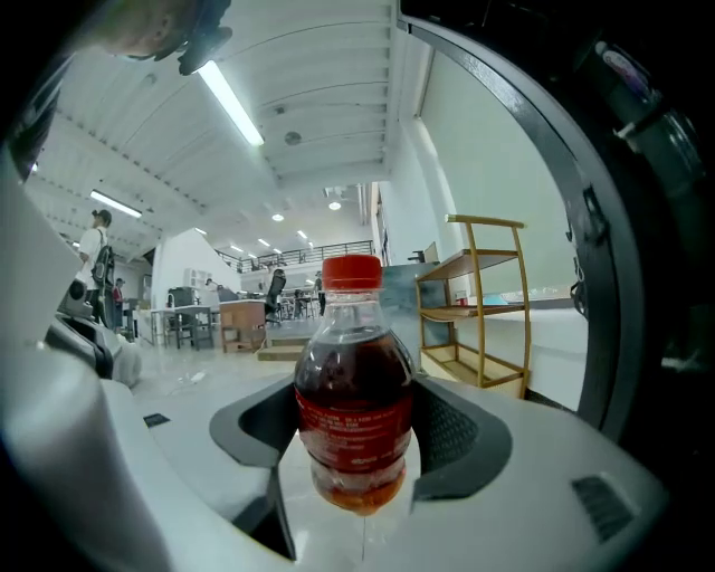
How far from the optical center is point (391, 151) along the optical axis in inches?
84.29

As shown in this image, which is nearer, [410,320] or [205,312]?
[410,320]

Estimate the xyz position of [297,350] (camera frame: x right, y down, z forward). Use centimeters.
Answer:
(-71.0, 70.9, 182.6)

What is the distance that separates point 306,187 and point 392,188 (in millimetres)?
1484

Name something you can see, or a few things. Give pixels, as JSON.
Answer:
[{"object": "soda bottle", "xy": [355, 401]}]

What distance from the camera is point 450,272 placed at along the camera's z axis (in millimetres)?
879

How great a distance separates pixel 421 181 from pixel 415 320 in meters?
1.293

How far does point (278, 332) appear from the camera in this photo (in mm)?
2507

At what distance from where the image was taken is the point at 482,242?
3.259 feet

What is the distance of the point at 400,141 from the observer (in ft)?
5.610

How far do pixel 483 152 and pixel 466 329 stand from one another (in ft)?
3.844

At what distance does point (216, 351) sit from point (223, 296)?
1.080 meters

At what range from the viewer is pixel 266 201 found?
2.684 m

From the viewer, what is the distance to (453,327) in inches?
45.57

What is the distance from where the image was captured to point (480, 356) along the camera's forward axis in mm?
483

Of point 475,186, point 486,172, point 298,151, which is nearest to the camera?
point 486,172

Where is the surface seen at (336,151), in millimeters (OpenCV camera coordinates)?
(-350, -2177, 2211)

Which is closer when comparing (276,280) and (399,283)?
(399,283)
